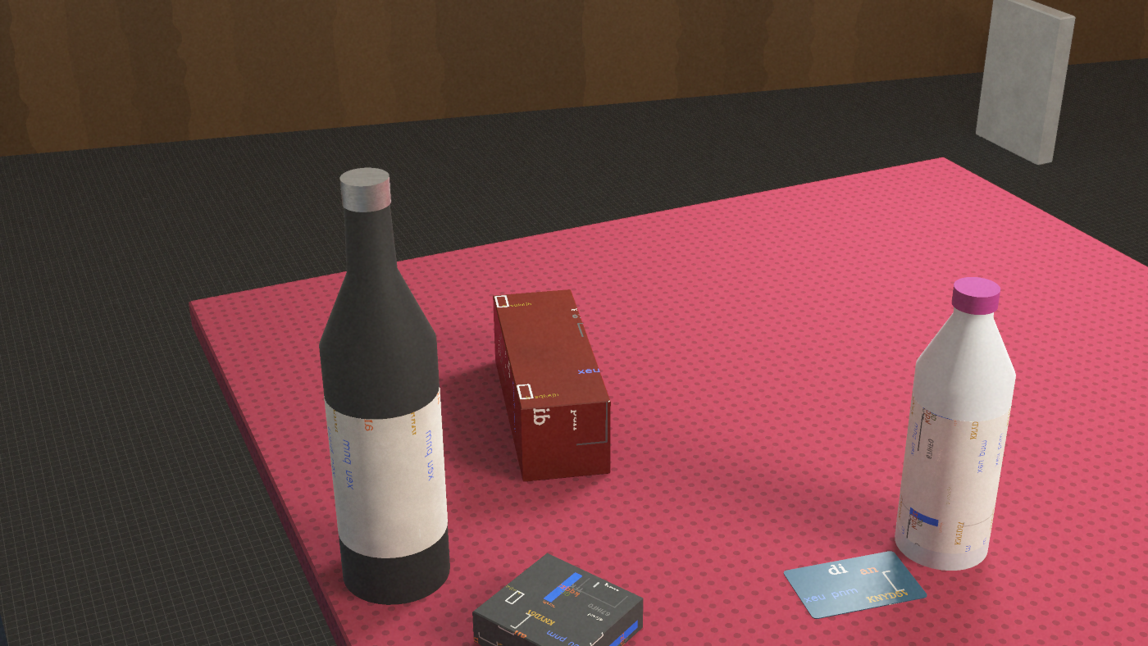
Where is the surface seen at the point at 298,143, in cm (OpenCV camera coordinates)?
(-82.3, -53.4, 424.8)

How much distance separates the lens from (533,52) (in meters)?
4.402

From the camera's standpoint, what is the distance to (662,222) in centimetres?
154.5

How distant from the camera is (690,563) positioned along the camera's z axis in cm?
101.8

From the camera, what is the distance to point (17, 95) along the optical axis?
13.467 ft

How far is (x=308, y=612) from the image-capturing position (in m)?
2.345

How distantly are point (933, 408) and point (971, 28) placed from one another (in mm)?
4039

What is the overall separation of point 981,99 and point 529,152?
53.04 inches

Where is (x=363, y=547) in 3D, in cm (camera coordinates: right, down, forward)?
(-14.2, 15.1, 96.1)

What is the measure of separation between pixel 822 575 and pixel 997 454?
148 mm

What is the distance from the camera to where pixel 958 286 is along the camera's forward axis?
0.941 metres

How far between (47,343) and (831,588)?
8.398 ft

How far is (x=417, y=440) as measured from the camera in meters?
0.928

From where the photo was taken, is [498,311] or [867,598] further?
[498,311]

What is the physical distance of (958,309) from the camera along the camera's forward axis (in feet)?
3.083

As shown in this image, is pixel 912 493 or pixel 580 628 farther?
pixel 912 493

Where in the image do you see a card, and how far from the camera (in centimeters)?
[854,584], 99.5 centimeters

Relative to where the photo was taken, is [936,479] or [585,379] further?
[585,379]
